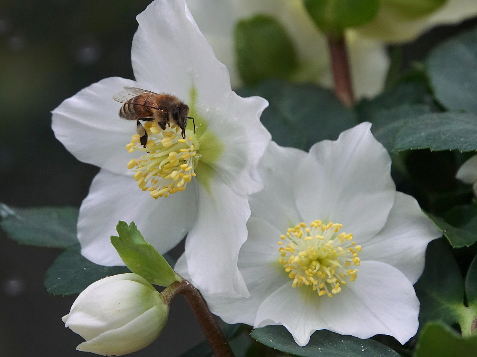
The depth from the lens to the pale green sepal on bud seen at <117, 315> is 6 inches.
